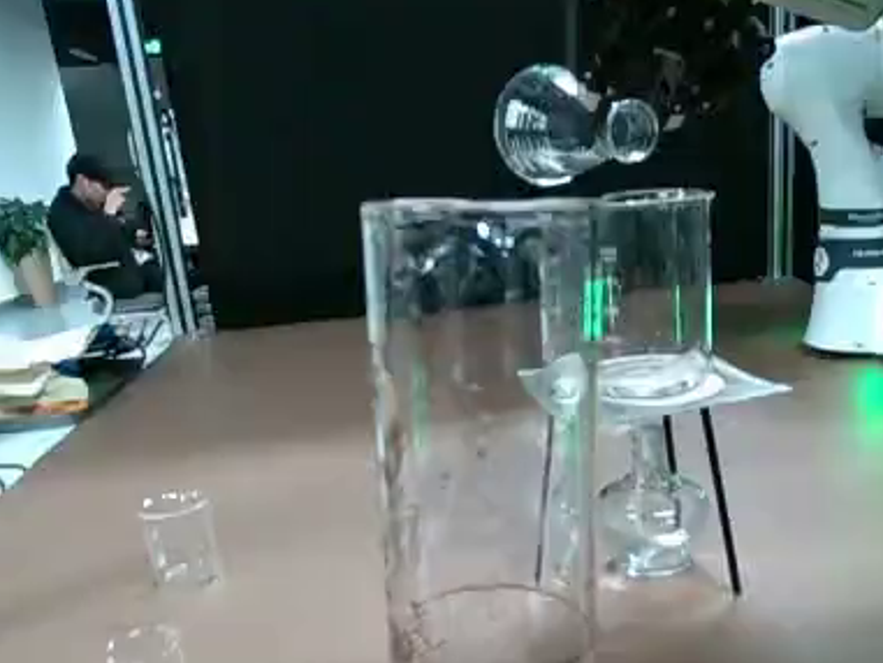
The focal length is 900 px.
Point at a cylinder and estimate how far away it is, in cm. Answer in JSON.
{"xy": [476, 283], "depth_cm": 10.8}
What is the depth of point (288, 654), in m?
0.547
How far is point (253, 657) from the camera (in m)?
0.547
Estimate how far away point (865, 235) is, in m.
1.100
